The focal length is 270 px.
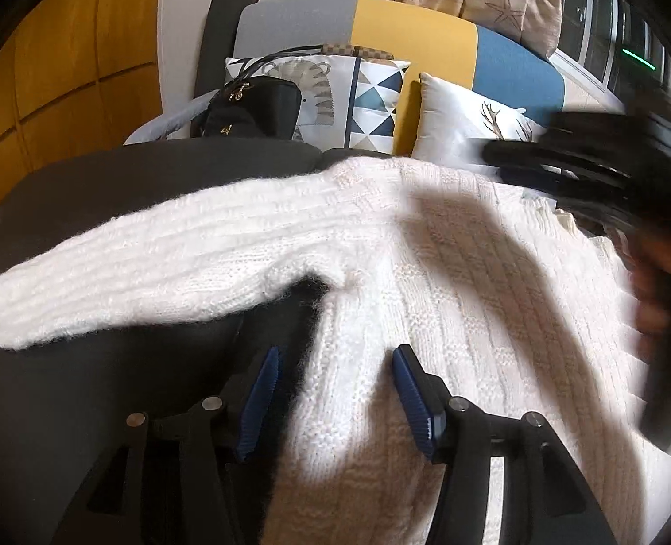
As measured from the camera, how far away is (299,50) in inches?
22.49

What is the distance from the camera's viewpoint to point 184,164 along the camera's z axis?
26.2 cm

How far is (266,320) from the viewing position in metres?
0.14

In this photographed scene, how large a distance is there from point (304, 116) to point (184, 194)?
515mm

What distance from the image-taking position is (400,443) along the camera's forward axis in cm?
9.0

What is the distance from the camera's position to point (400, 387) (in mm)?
101

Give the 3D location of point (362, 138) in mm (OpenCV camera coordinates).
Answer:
(68, -341, 631)

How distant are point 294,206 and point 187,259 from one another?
0.275 feet

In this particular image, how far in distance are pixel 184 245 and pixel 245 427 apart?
4.94 inches

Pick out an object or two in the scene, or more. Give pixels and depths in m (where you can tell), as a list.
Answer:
- sofa [426, 36]
- white knitted sweater [448, 297]: 0.151 m
- black bag [254, 109]: 0.531 m

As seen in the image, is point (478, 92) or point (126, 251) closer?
point (126, 251)

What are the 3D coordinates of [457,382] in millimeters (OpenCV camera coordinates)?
(60, 53, 116)

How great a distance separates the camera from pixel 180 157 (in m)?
0.28

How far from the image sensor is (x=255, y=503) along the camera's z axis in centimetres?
7.7

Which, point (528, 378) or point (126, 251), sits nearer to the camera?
point (528, 378)

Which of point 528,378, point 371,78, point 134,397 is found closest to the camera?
point 134,397

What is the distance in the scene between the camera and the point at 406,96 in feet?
2.09

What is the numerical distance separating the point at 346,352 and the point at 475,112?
739 millimetres
